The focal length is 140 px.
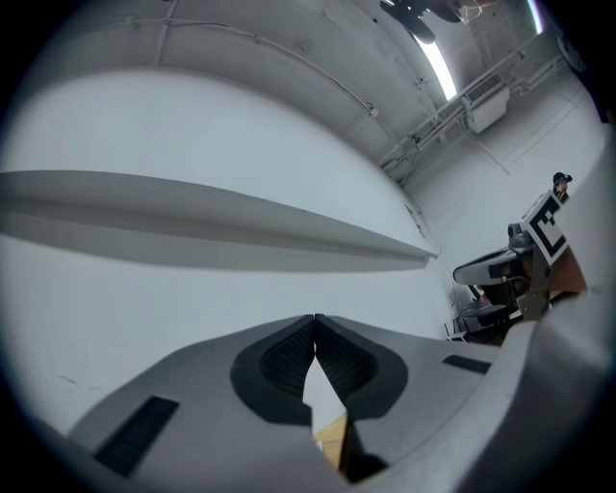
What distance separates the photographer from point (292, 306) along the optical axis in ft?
1.526

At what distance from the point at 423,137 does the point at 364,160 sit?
1380mm

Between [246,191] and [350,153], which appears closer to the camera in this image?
[246,191]

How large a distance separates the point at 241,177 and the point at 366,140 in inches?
86.11

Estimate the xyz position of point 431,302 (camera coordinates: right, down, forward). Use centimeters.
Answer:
(138.7, 66.1, 129.4)

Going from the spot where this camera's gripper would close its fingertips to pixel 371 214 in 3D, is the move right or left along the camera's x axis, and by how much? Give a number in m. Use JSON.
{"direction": "right", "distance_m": 0.353}

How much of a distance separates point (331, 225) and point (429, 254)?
1871 millimetres

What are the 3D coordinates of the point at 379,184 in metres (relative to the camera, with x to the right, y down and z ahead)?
(0.757, -0.648, 1.407)

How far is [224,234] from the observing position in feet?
1.469

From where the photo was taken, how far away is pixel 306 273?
0.563 metres

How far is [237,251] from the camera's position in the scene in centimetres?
44.8

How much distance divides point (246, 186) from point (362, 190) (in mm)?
809

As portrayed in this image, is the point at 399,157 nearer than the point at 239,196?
No

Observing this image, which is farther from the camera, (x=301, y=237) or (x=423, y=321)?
(x=423, y=321)

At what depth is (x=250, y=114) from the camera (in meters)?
0.635

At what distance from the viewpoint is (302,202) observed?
480 mm

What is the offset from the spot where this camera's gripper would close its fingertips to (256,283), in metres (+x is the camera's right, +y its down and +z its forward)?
(-0.175, 0.070, 0.327)

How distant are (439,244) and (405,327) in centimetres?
206.4

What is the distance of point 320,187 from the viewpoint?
1.983ft

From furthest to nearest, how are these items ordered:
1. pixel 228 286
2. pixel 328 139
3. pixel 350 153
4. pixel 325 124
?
pixel 325 124
pixel 350 153
pixel 328 139
pixel 228 286

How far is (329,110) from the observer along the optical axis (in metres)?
1.359

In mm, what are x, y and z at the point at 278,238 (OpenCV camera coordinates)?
(-121, -25, 567)

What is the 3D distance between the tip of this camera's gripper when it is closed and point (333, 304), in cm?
50.2

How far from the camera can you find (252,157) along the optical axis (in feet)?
1.480

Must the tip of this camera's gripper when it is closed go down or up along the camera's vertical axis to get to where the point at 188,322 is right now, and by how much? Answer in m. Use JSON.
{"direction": "down", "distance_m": 0.144}

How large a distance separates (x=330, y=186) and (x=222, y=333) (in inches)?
28.11

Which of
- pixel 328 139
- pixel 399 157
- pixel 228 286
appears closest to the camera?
pixel 228 286
